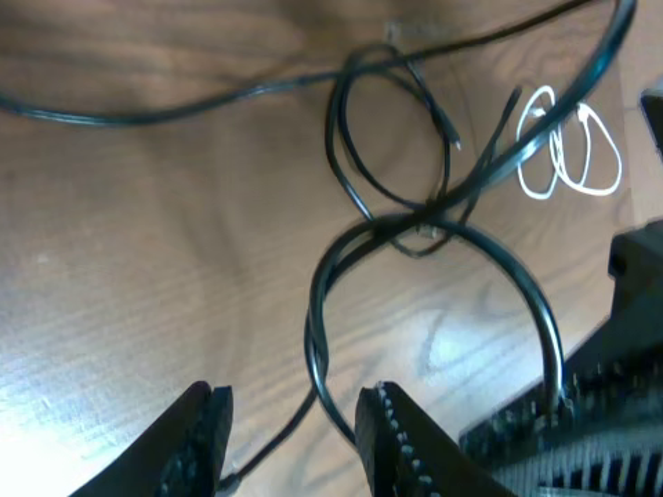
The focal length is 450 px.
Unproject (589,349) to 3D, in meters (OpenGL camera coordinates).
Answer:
(0.072, -0.028, -0.131)

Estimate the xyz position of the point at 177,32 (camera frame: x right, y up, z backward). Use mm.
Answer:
(-78, 109, -220)

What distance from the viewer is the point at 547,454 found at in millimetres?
114

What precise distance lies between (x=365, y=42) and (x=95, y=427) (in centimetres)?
28.8

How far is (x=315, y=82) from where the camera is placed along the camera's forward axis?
285 millimetres

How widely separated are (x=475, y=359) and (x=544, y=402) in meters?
0.31

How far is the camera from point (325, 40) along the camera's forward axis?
291 mm

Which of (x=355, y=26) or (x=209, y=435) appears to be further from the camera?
(x=355, y=26)

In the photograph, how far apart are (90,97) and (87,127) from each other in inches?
0.54

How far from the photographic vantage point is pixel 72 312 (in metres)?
0.18

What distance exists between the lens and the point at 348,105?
1.000 ft

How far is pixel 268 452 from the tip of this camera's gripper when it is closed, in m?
0.18

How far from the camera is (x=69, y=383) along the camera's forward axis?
0.18 m

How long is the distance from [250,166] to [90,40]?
0.10 m

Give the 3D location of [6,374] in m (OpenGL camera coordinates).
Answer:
(-0.130, -0.051, -0.168)

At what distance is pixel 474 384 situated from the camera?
1.362 feet

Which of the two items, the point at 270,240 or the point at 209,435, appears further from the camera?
the point at 270,240

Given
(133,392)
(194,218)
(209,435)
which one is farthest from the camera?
(194,218)

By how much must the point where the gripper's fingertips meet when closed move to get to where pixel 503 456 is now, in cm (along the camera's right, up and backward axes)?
(5.3, -2.0, -2.4)

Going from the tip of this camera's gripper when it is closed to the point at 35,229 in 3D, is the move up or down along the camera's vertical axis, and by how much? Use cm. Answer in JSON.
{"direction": "up", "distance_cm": 4.2}

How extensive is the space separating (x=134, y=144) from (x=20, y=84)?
50 mm

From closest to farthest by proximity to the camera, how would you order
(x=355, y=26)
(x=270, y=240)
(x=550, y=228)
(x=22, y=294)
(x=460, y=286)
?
(x=22, y=294), (x=270, y=240), (x=355, y=26), (x=460, y=286), (x=550, y=228)

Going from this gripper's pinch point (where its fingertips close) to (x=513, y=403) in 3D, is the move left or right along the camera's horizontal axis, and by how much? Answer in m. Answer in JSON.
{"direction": "right", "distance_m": 0.059}

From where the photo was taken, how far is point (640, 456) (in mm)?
113

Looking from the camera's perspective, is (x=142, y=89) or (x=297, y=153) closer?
(x=142, y=89)

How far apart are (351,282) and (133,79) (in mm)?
180

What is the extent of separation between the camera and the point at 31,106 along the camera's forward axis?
0.17 metres
